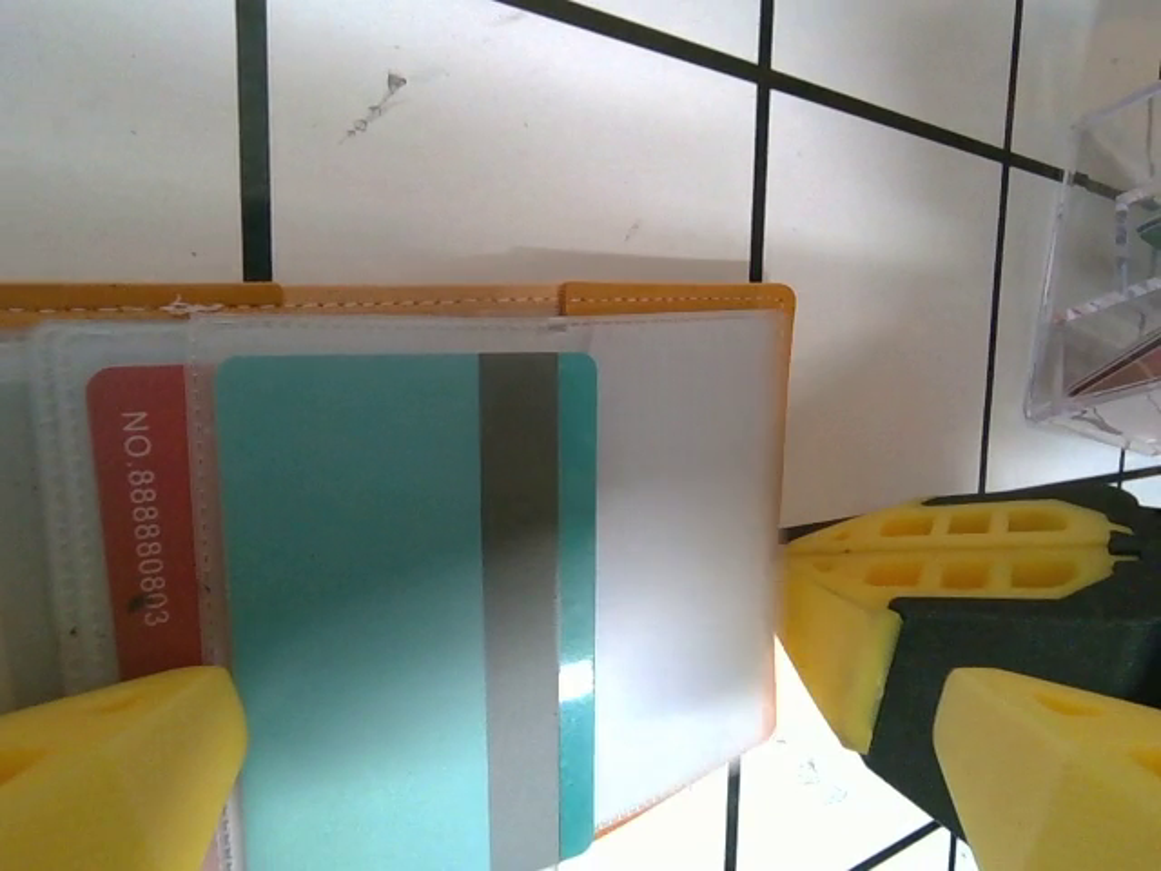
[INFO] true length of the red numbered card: 3.7 cm
